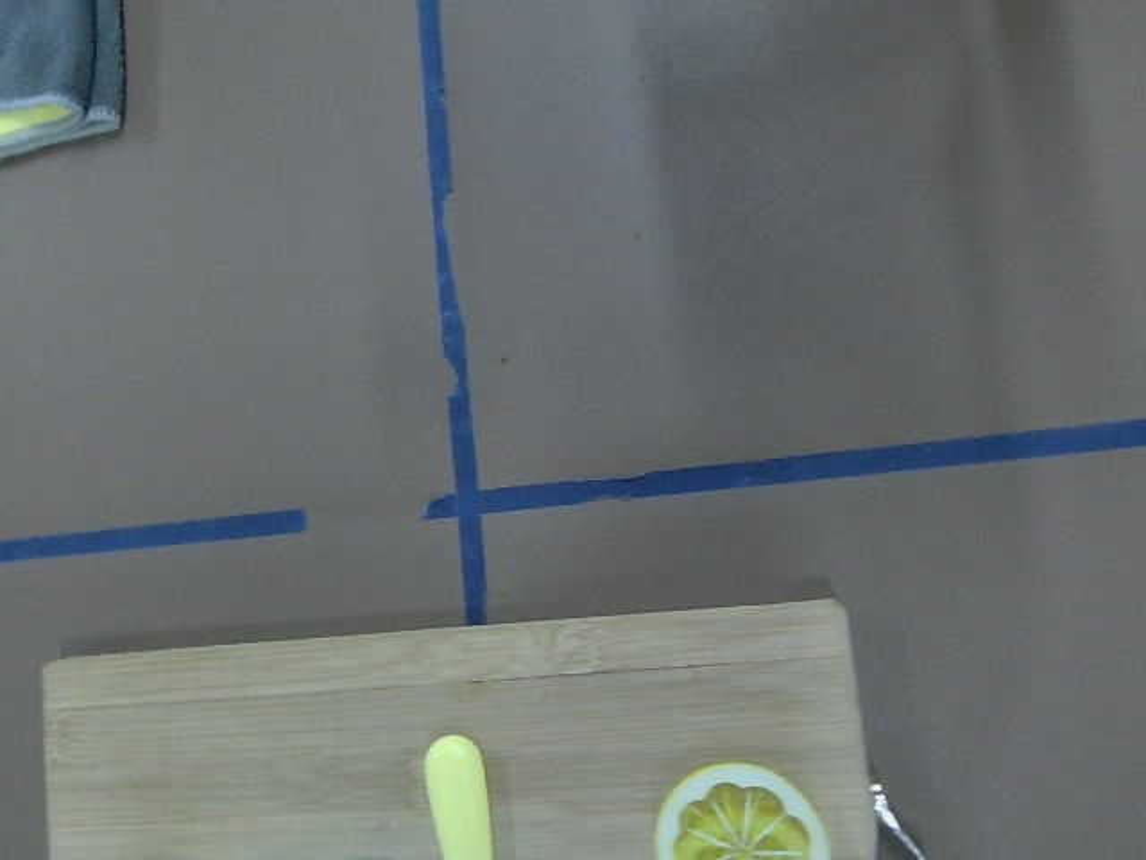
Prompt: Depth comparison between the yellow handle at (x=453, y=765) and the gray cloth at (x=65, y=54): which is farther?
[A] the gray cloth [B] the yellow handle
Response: A

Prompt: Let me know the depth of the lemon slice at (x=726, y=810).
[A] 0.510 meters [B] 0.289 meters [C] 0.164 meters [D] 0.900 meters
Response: B

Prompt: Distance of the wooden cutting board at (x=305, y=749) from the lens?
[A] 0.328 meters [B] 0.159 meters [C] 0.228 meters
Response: A

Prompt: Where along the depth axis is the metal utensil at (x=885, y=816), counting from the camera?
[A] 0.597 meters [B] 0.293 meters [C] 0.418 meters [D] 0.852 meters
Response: B

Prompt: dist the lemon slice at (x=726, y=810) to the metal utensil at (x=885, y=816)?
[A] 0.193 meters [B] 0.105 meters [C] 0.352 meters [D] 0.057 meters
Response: D

